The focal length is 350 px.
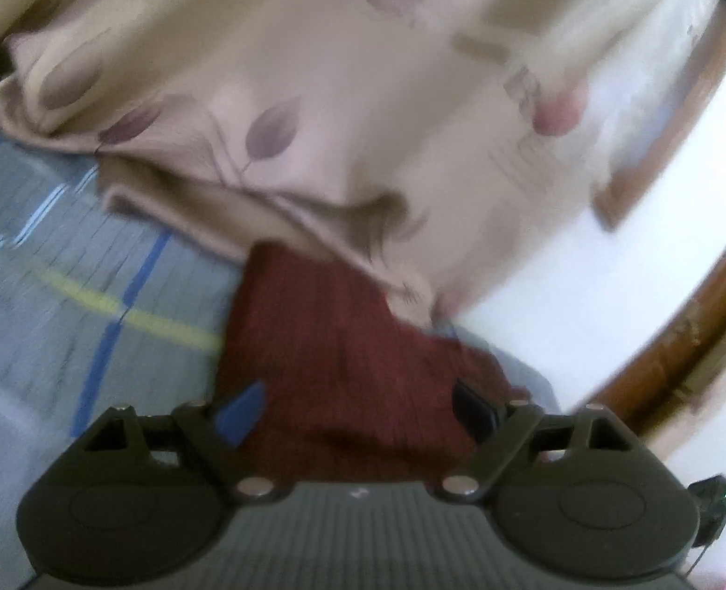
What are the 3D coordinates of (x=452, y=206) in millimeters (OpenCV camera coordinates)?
(121, -119, 451)

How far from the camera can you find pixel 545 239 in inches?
19.05

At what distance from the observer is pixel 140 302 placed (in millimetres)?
198

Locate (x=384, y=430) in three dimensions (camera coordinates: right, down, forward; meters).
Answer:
(0.015, 0.091, 0.222)

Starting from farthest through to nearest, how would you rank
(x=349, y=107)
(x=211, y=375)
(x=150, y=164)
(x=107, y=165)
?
(x=349, y=107) > (x=150, y=164) > (x=107, y=165) > (x=211, y=375)

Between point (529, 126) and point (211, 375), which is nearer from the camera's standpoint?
point (211, 375)

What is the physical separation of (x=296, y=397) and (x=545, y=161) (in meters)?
0.438

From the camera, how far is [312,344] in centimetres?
24.1

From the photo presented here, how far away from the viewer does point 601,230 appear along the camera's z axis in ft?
1.655

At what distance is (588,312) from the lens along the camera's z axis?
0.620 m

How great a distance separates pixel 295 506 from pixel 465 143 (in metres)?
0.363

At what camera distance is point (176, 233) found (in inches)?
10.44

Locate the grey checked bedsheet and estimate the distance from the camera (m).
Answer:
(82, 326), 0.154 m

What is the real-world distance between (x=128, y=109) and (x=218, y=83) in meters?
0.103

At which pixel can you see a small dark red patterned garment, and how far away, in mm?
[334,344], 252 mm

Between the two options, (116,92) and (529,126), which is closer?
(116,92)

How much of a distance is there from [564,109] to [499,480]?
47.9 cm

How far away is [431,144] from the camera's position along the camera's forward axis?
1.079 ft

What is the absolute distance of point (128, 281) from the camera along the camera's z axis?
200mm
